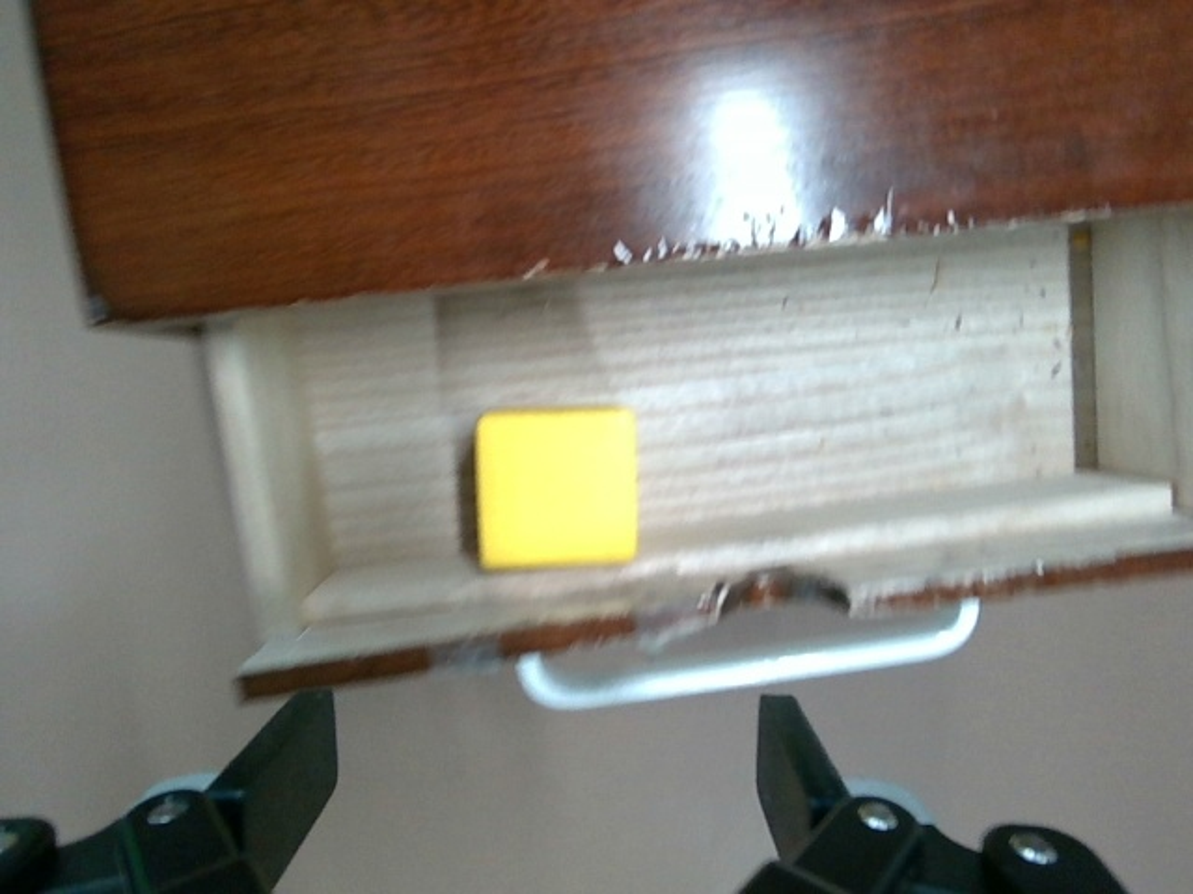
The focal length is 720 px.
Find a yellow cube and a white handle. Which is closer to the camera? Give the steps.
Yellow cube: pixel (556, 470), depth ≈ 22.5 cm
White handle: pixel (929, 634), depth ≈ 26.9 cm
Comparison: 22.5 < 26.9
Closer: yellow cube
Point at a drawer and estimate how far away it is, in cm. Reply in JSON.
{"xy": [914, 419], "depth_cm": 27.9}
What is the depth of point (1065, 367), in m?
0.281
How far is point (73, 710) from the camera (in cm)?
39.0
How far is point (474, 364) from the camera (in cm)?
26.7
